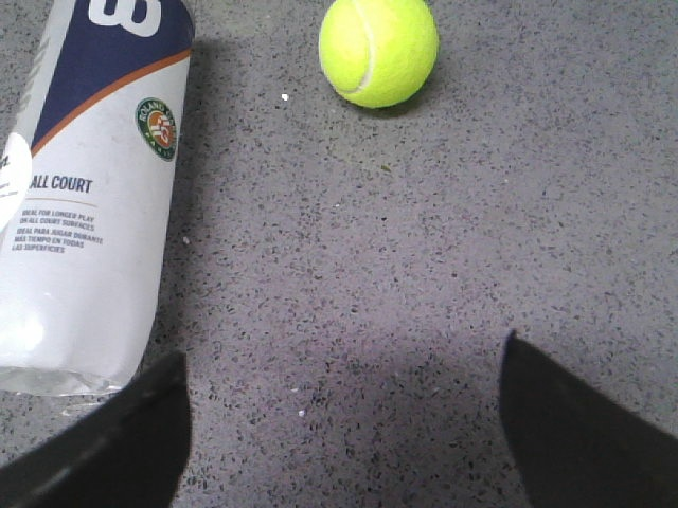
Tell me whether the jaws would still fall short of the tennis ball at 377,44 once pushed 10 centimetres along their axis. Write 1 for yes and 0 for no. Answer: 1
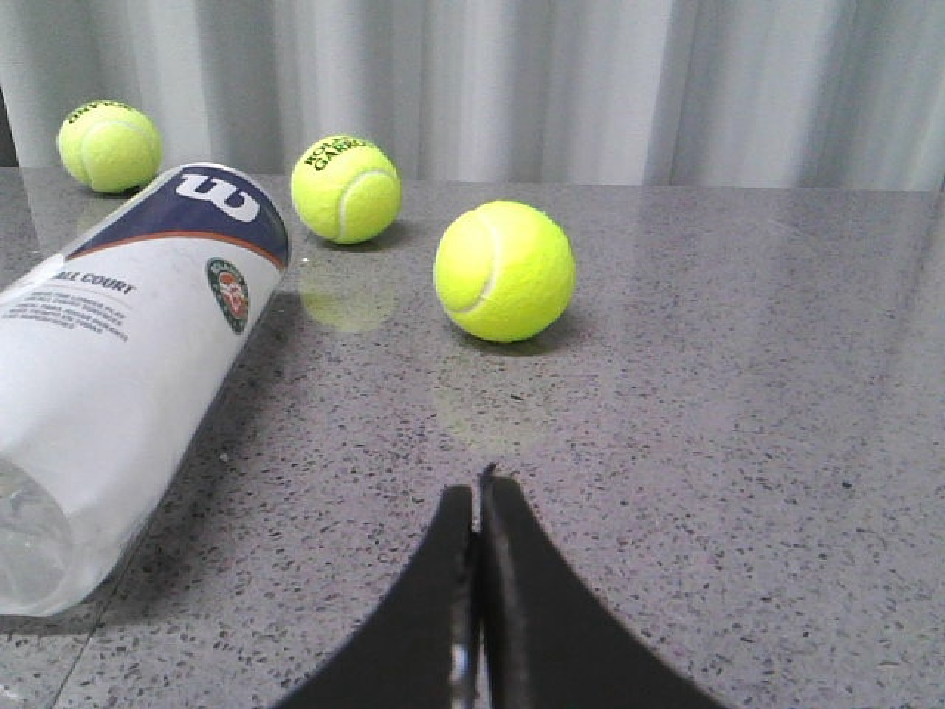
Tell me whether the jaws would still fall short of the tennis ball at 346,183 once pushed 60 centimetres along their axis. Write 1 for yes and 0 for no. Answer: 0
